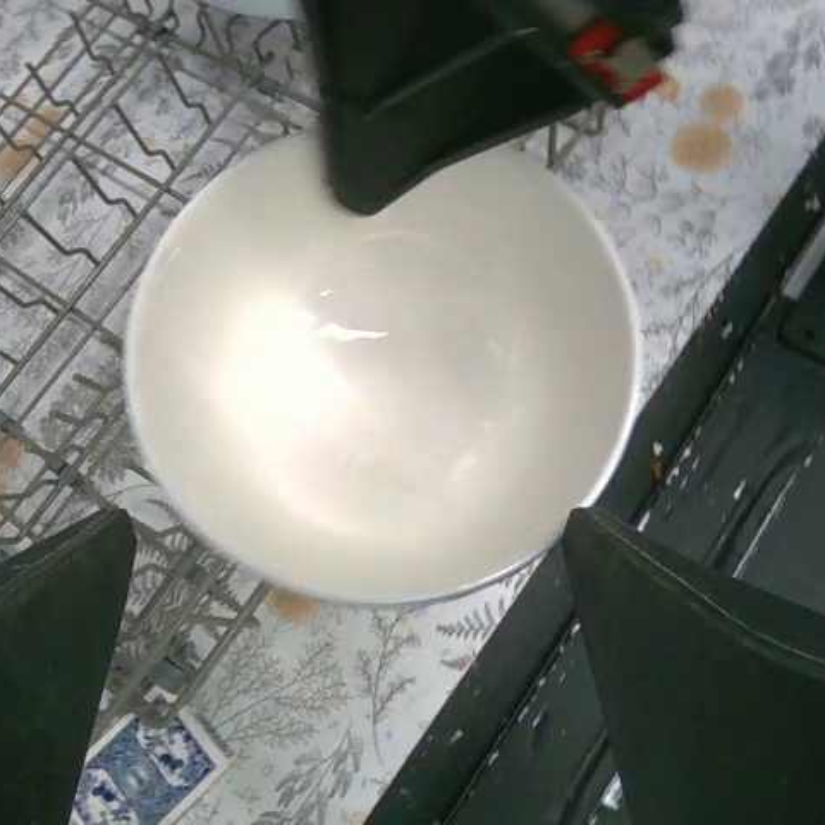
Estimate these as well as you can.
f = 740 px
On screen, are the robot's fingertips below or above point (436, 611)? above
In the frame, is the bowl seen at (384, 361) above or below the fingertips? above
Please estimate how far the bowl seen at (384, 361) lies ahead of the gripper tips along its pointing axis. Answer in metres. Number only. 0.068
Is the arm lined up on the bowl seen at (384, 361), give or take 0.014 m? nope
